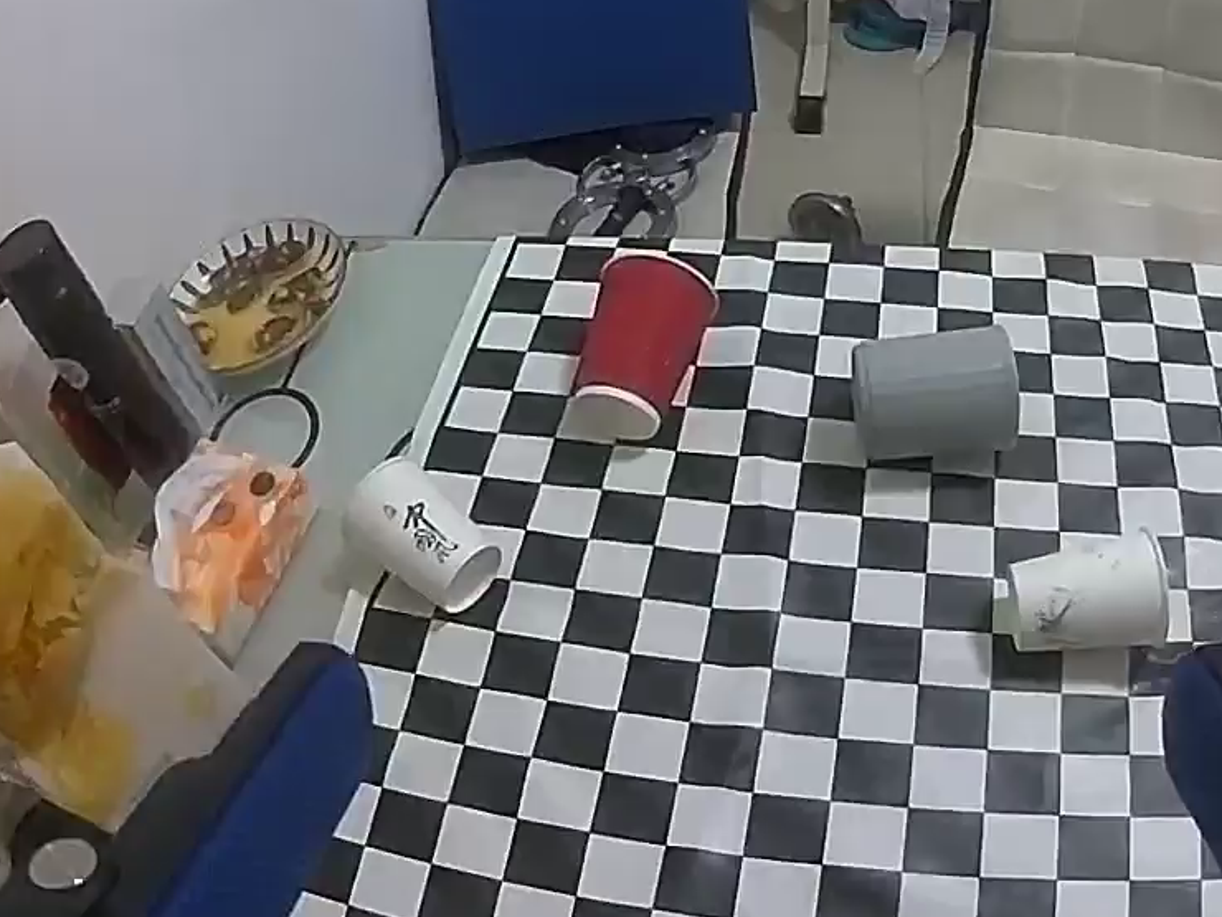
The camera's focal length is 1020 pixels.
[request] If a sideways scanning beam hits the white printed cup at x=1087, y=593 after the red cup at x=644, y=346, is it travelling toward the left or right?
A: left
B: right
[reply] B: right
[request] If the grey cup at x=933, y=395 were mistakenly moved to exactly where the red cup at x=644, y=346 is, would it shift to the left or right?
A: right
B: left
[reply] B: left
